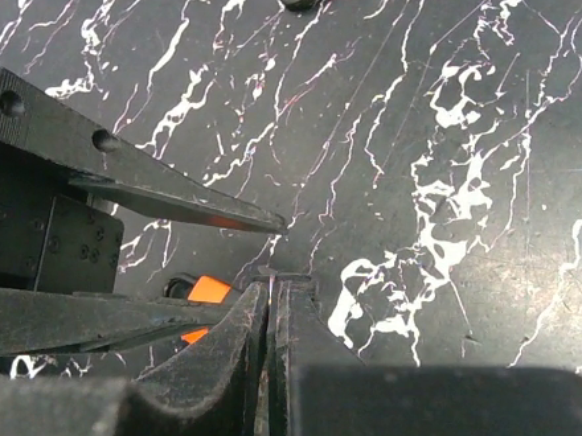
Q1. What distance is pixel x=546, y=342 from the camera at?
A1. 0.26 metres

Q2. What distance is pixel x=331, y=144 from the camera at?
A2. 0.34 metres

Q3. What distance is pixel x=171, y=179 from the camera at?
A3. 0.20 metres

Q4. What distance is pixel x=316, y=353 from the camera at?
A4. 0.09 metres

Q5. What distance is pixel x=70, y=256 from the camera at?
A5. 0.21 metres

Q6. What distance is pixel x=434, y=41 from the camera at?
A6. 0.33 metres

